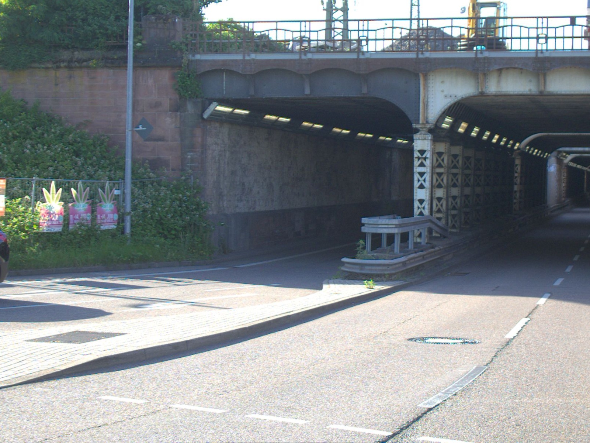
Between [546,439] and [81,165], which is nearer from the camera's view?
[546,439]

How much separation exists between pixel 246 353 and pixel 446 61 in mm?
21240

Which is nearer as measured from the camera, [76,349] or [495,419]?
[495,419]

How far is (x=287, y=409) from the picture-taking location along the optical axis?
963cm

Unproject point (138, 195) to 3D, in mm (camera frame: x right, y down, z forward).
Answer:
(-4205, -708, 33905)

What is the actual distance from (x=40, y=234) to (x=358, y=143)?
26568 mm

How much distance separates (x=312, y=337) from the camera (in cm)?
1551

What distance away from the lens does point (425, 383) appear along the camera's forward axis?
37.6 ft

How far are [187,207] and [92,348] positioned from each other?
21.4 meters

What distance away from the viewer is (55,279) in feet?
85.7

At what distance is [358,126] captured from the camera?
1959 inches

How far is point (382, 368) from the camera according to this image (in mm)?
12356

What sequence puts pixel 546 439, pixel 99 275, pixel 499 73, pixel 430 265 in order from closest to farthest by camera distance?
pixel 546 439 < pixel 99 275 < pixel 430 265 < pixel 499 73

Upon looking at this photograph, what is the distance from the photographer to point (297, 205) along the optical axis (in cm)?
4414

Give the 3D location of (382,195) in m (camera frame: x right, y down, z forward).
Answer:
(4.07, -1.20, 59.03)

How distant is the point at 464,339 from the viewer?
1539 cm

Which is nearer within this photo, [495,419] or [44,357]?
[495,419]

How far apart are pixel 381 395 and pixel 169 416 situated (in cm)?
212

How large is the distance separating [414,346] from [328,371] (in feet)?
8.74

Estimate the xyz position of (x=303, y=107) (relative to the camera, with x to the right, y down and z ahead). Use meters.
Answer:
(0.27, -3.47, 39.00)

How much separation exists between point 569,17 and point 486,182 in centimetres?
1517

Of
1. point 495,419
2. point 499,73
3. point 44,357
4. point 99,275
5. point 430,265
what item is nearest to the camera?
point 495,419

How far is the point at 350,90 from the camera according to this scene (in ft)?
114
